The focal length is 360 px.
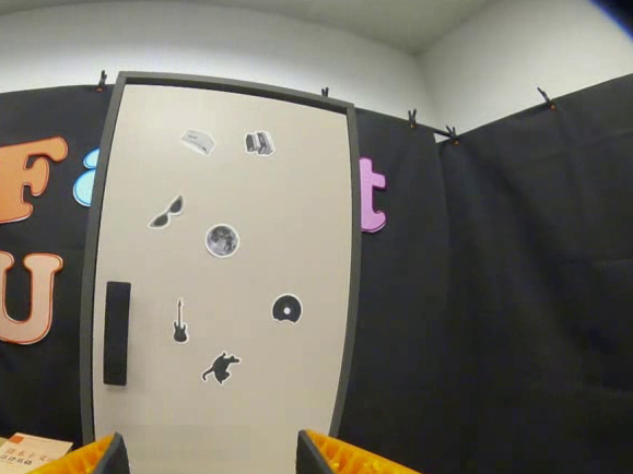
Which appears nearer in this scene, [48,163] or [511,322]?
[48,163]

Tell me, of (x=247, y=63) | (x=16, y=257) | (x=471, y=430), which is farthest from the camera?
(x=247, y=63)

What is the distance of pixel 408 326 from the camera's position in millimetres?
1170

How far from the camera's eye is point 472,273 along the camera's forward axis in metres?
1.215

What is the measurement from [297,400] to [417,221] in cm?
95.1

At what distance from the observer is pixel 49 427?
70.1cm

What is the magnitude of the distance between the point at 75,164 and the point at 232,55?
35.90 inches

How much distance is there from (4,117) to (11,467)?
4.050 feet

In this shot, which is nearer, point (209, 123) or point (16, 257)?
point (209, 123)

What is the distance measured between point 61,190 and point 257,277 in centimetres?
79.2

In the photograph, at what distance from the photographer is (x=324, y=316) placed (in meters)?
0.508

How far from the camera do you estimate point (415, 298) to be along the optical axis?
1202 millimetres

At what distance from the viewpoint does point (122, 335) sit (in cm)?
37.2

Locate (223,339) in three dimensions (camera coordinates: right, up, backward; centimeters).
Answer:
(-12.0, -15.5, -44.3)

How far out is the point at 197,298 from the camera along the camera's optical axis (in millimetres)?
438

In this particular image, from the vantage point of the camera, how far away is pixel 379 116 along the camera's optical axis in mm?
1333

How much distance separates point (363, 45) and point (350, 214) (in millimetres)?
1766

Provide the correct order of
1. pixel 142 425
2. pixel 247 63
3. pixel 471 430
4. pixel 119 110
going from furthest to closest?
pixel 247 63 > pixel 471 430 > pixel 119 110 > pixel 142 425

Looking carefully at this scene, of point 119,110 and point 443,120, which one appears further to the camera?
point 443,120

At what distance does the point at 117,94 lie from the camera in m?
0.443

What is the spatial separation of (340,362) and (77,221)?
841 millimetres

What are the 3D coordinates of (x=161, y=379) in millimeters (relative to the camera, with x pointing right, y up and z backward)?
(-195, -213, -398)

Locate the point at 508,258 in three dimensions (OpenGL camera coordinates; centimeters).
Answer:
(68.0, -5.0, -111.8)
